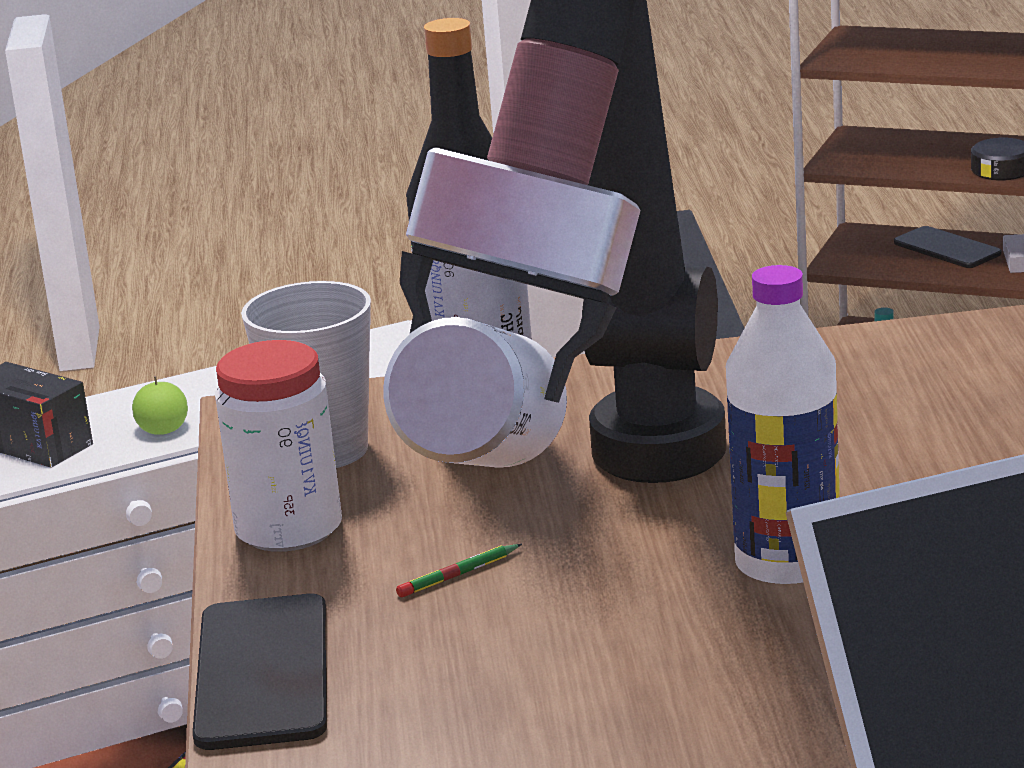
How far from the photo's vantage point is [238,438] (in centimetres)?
162.5

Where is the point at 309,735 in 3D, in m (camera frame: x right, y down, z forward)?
(-0.115, 0.200, 1.449)

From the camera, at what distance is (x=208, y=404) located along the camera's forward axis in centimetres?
187.6

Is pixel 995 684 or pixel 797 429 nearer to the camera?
pixel 995 684

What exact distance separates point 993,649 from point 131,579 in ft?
5.339

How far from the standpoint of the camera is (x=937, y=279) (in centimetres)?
362.5

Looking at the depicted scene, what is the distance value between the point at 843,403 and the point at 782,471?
0.269 metres

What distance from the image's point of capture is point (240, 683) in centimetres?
149.7

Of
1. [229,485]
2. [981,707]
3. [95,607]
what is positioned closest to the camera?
[981,707]

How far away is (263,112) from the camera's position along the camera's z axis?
5.077 m

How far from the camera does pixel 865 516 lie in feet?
4.158

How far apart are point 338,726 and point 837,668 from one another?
33.9cm

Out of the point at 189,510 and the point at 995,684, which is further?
the point at 189,510

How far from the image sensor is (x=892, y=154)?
365.8cm

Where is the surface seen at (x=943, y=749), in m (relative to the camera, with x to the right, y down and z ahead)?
(0.213, 0.180, 1.256)

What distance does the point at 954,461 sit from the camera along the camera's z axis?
5.574 ft

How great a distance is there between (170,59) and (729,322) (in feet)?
8.109
